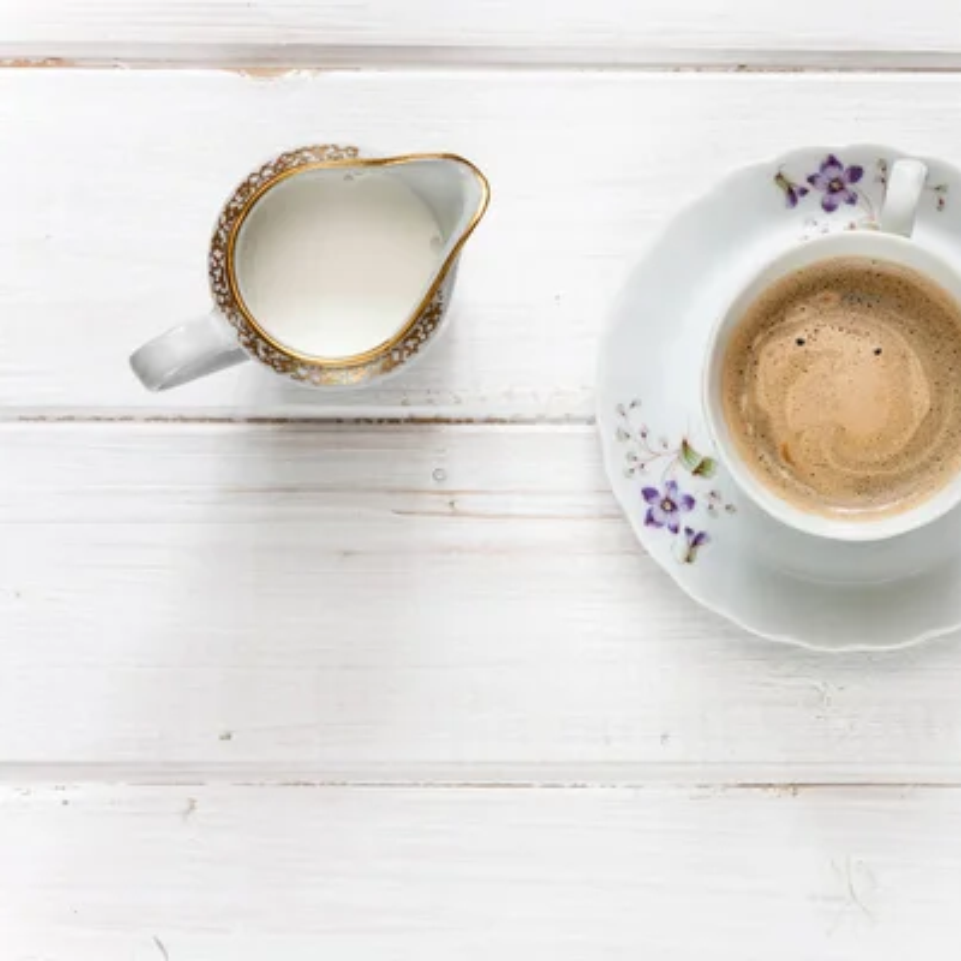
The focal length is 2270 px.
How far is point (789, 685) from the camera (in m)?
0.646
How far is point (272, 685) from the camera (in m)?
0.647
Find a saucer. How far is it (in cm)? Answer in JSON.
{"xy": [774, 551], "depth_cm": 63.0}
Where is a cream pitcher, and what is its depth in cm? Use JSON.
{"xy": [327, 270], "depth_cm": 62.1}
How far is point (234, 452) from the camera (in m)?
0.649
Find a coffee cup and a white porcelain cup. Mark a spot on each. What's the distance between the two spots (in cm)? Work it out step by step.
Coffee cup: pixel (856, 385), depth ≈ 63.5 cm
White porcelain cup: pixel (902, 255), depth ≈ 61.4 cm
Gap in the image plane ≈ 3.6 cm
Depth gap = 63.5 − 61.4 = 2.1 cm
Total distance = √(gap in the image plane² + depth gap²) = √(3.6² + 2.1²) = 4.2 cm
